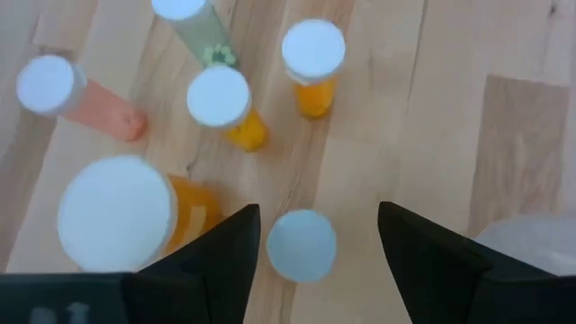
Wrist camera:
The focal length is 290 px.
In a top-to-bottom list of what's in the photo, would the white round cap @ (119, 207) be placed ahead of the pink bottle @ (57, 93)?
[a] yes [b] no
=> b
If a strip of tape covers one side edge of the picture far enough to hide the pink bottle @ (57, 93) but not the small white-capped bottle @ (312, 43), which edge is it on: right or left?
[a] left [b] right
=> a
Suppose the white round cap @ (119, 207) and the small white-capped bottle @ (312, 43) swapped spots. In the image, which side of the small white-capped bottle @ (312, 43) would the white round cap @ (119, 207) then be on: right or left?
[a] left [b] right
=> b
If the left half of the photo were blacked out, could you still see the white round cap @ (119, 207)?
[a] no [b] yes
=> a
